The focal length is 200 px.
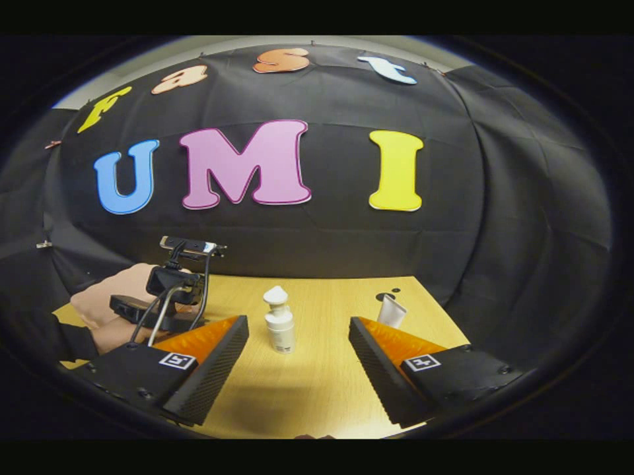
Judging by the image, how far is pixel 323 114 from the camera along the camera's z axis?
1.355 feet

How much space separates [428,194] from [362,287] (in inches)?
14.99

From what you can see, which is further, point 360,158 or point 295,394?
point 360,158

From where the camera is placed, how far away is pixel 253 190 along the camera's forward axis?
48.9 cm

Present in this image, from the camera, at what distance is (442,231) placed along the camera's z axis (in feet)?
1.832

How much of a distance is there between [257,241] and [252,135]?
34.0 cm

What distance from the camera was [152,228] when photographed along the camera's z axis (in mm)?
512

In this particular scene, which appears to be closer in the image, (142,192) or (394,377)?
(394,377)

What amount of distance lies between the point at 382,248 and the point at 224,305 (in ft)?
1.598

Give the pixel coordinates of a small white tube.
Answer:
(391,311)

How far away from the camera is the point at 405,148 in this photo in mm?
453

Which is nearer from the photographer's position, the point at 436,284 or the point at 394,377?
the point at 394,377

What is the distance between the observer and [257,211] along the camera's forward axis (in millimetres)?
516

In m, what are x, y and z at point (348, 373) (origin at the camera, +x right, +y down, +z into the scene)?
(0.061, 0.252, 0.251)

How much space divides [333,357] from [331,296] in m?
0.234

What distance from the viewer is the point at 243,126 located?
41.0 centimetres

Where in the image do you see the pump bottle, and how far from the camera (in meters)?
[279,323], 0.274 meters

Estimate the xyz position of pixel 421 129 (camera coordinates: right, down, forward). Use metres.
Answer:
(0.320, -0.370, 0.426)

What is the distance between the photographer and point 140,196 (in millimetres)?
448
